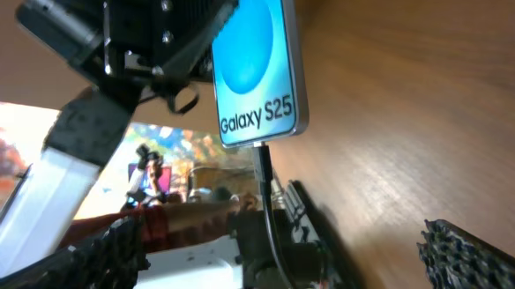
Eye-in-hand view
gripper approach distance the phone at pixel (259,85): 7 cm
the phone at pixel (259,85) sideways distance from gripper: 1 cm left
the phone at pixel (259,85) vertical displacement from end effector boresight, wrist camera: 3 cm up
